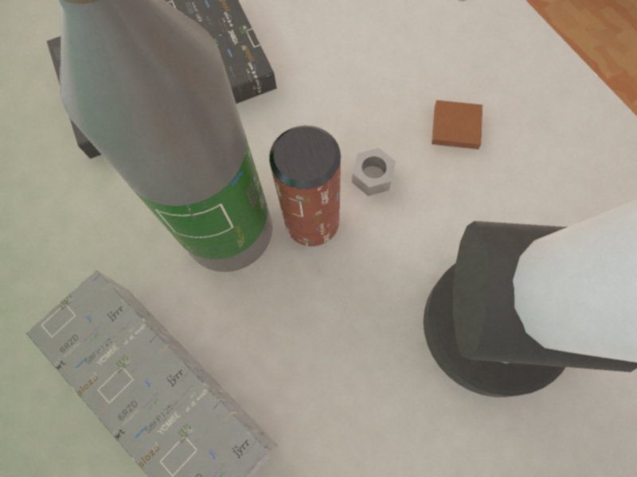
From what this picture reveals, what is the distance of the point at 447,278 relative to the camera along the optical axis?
1.400ft

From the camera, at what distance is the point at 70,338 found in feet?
1.26

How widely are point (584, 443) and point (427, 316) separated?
164mm

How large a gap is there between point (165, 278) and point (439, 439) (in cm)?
28.5

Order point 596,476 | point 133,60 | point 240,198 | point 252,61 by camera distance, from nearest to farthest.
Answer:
point 133,60 → point 240,198 → point 596,476 → point 252,61

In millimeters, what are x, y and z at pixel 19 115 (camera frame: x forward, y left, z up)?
(541, 326, 134)

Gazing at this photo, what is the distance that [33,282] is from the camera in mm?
474

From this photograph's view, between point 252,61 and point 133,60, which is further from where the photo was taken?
point 252,61

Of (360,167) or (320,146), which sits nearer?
(320,146)

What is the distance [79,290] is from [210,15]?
0.33m

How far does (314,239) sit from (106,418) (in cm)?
22.1

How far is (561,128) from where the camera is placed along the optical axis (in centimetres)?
51.4

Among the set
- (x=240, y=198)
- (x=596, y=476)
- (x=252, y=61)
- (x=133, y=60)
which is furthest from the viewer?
(x=252, y=61)

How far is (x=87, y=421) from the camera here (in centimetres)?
42.9

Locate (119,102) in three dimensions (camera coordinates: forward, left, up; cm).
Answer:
(23.8, 9.6, 6.5)

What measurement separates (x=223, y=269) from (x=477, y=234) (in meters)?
0.24

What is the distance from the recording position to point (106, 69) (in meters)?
0.23

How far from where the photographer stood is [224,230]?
0.38m

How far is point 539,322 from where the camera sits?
0.27m

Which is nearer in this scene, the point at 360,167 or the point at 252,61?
the point at 360,167

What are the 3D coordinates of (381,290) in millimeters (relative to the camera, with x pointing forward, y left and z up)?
(461, -58, -48)

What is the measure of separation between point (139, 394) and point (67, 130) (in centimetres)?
31.5

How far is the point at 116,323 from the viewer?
38.7cm
